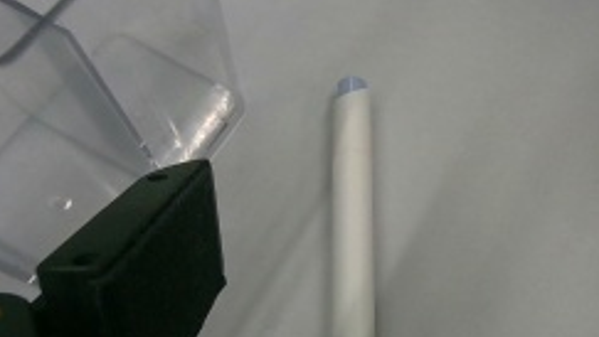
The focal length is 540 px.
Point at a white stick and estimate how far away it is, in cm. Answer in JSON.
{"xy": [353, 289], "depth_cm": 15.9}
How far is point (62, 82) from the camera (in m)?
0.102
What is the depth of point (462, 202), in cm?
18.3
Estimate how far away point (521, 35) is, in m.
0.210
